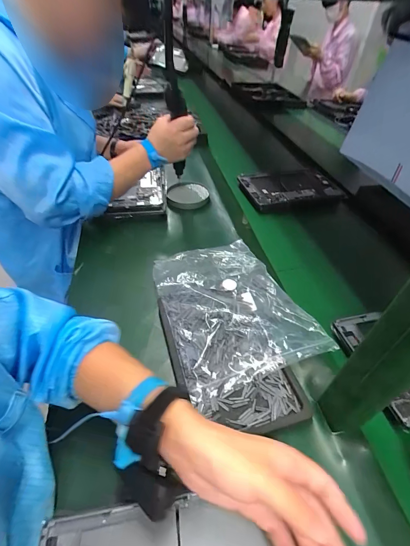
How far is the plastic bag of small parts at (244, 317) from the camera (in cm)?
48.0
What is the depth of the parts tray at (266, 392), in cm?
42.0
